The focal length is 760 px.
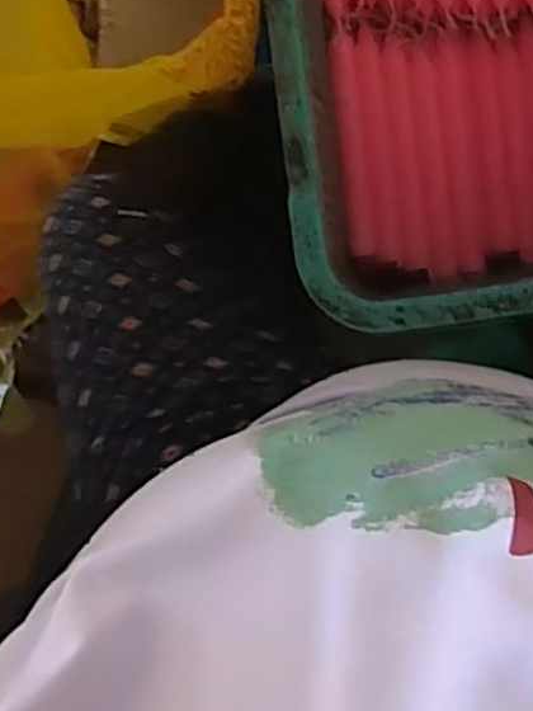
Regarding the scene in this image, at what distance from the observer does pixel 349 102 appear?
24.90 inches

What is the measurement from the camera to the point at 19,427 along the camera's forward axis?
0.801m

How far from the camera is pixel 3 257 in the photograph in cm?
77.7

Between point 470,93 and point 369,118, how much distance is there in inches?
3.67

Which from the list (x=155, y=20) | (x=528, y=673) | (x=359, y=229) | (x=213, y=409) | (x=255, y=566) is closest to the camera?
(x=528, y=673)

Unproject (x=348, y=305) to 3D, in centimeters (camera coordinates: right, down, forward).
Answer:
(5.2, -3.3, 46.8)

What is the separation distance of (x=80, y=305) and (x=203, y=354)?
10.0 centimetres

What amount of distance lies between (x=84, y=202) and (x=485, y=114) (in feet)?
1.127

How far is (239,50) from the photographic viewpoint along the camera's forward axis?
1.591ft

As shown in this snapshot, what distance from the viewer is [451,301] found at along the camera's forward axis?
1.497ft

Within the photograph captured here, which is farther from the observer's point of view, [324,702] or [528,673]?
[324,702]

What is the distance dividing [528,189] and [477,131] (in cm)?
7.0

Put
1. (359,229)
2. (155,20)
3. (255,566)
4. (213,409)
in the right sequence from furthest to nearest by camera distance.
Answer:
(359,229) → (155,20) → (213,409) → (255,566)

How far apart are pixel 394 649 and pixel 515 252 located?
526 millimetres

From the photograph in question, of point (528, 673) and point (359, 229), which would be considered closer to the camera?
point (528, 673)

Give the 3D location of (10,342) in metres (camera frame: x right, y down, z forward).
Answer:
(-0.254, -0.021, 0.831)

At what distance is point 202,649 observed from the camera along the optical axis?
22.3 cm

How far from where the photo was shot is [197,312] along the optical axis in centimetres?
54.1

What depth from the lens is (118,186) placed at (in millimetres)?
611

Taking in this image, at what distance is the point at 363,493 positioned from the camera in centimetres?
23.3

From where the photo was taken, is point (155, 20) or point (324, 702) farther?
point (155, 20)

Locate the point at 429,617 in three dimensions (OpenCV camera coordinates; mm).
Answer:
(43, 65, 199)

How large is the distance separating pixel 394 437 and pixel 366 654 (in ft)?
0.229
